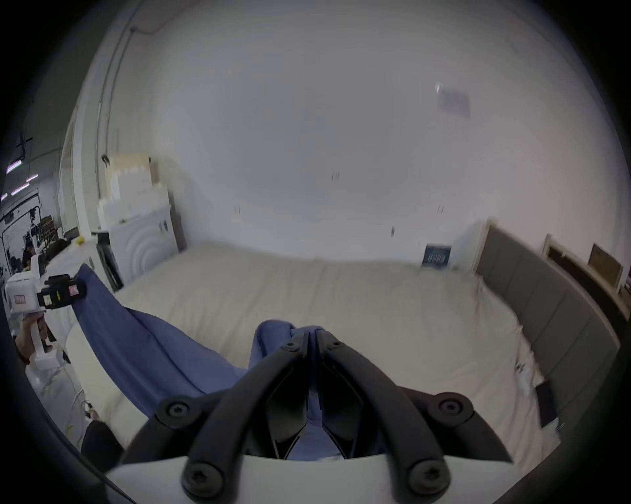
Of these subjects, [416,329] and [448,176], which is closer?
[416,329]

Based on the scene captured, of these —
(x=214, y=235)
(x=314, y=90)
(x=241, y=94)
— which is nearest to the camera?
(x=314, y=90)

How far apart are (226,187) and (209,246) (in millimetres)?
466

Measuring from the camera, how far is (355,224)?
3.414 ft

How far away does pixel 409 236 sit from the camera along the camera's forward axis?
99.6cm

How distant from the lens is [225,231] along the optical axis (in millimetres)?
1241

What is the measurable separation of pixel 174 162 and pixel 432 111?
1.811 m

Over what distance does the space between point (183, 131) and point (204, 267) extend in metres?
1.088

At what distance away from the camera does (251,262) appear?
1047mm

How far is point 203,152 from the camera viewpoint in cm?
104.3

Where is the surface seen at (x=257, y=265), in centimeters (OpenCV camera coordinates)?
(-32.6, 7.5, 101.4)

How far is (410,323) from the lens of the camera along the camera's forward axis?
23.18 inches

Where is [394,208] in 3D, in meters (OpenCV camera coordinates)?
(0.432, -0.245, 0.957)

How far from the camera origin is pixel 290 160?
97.2 cm

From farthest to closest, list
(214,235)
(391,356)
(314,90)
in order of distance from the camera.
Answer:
(214,235)
(314,90)
(391,356)

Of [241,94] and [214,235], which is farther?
[214,235]

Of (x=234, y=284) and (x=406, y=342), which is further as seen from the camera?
(x=234, y=284)

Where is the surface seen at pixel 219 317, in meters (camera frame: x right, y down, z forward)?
(-0.365, 0.249, 0.625)

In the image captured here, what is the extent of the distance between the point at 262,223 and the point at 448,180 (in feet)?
3.782

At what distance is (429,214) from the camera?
0.923m

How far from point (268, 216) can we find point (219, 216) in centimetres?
40.5

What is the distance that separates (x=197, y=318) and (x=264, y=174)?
855mm

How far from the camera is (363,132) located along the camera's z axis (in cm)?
83.4
